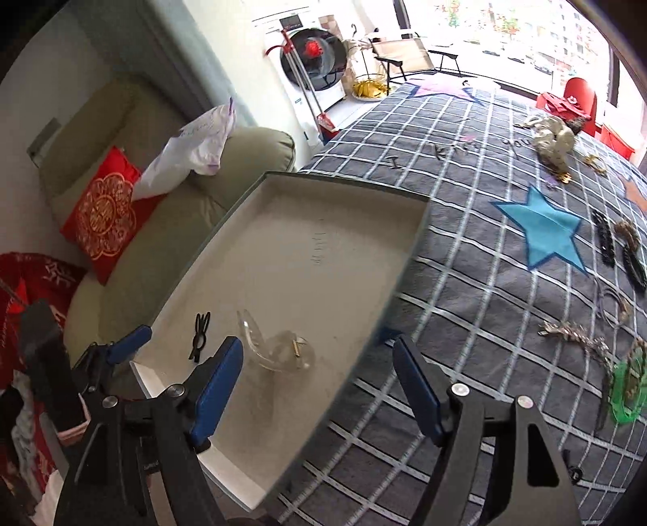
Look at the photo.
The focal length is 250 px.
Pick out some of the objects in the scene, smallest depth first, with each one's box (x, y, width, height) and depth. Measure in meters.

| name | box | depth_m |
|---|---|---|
| shallow beige box | [132, 172, 296, 337] | 0.236 |
| black hair clip | [188, 312, 22, 52] | 0.243 |
| white plastic bag | [132, 99, 104, 102] | 0.478 |

